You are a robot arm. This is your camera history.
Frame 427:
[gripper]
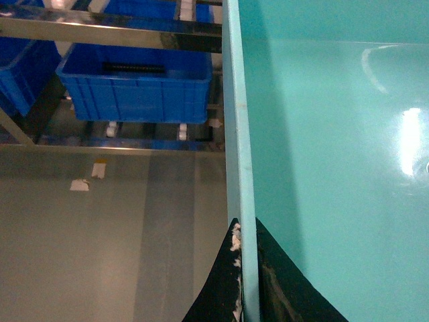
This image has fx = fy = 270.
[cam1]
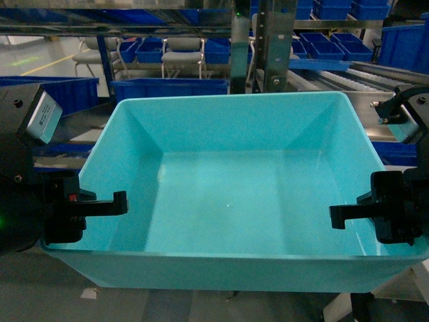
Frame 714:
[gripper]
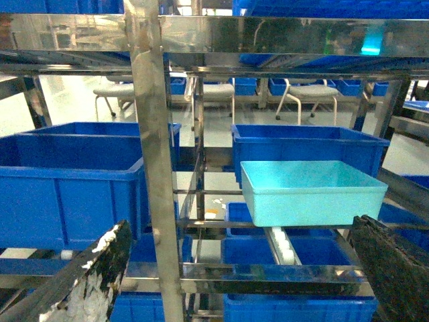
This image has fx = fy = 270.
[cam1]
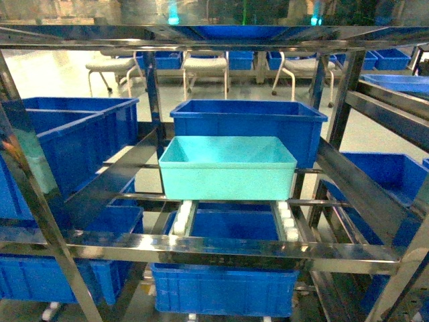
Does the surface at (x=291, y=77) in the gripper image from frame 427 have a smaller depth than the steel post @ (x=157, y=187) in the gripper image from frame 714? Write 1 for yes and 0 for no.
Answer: 1
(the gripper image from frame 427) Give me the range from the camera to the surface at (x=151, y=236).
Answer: 0.953m
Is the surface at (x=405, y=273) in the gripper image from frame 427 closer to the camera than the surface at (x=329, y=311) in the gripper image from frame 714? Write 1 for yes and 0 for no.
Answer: 1
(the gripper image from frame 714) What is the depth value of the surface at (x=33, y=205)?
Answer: 0.500m
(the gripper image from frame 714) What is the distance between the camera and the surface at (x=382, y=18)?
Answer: 0.317m
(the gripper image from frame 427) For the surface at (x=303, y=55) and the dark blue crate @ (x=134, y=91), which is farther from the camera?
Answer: the dark blue crate @ (x=134, y=91)
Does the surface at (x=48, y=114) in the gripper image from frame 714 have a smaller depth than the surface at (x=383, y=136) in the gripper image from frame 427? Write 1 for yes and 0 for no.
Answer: 0
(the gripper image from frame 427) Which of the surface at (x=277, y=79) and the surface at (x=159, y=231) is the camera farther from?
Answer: the surface at (x=159, y=231)
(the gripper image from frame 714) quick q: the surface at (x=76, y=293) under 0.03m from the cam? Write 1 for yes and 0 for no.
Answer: 0
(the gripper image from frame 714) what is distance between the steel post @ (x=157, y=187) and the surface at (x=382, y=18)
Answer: 0.359m
